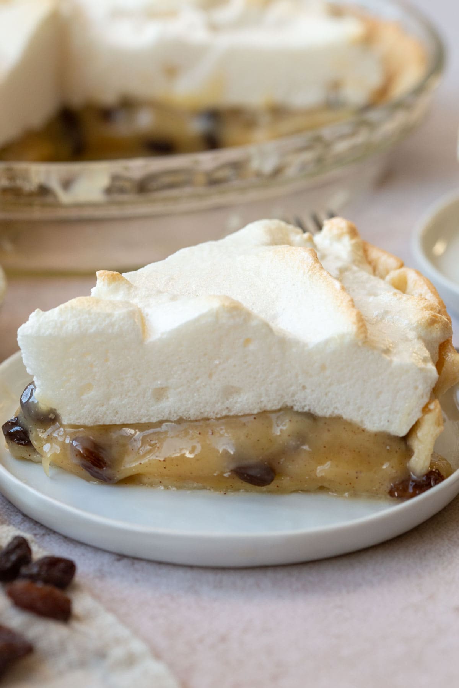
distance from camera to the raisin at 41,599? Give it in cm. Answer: 31.4 centimetres
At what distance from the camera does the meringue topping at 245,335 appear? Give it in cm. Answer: 34.2 centimetres
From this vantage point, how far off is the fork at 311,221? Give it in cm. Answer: 52.1 centimetres
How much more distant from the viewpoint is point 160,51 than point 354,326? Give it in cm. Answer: 28.2 centimetres
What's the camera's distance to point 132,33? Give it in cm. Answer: 62.2 centimetres
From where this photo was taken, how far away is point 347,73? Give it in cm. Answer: 63.7 centimetres
